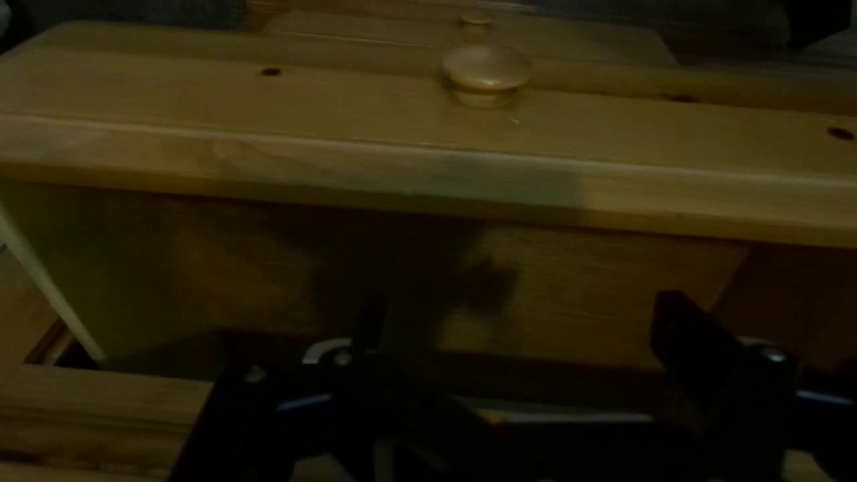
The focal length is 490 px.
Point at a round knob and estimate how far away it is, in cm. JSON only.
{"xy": [486, 69], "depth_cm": 24.1}
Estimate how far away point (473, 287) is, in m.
0.43
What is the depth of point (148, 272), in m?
0.39
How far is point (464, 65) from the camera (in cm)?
24.3
